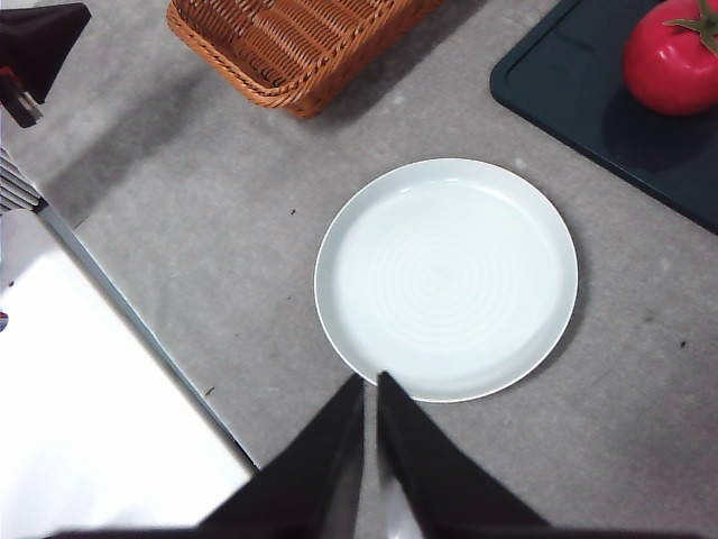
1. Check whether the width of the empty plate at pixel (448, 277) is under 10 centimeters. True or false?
false
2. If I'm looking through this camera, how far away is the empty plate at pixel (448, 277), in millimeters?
372 millimeters
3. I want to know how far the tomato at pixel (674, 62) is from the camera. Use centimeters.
33.2 centimeters
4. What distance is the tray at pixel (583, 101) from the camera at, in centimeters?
40.0 centimeters
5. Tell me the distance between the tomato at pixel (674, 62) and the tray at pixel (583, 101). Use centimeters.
7.5 centimeters
